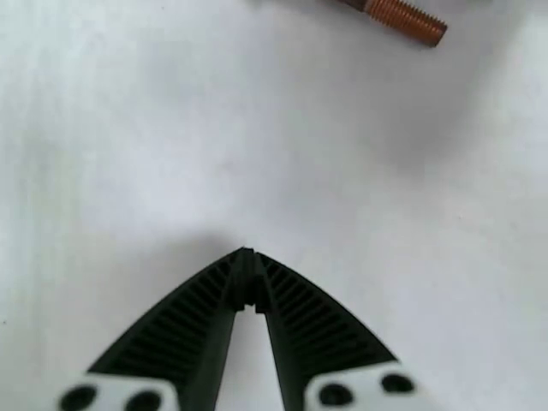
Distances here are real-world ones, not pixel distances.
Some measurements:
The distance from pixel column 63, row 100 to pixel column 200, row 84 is 64 mm.
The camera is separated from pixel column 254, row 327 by 161 mm.
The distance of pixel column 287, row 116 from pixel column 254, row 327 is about 91 mm.
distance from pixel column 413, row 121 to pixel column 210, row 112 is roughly 89 mm
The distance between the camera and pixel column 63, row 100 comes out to 177 mm.
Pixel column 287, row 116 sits 170 mm from the camera.
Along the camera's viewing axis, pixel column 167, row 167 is 171 mm out.
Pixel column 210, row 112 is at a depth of 172 mm.
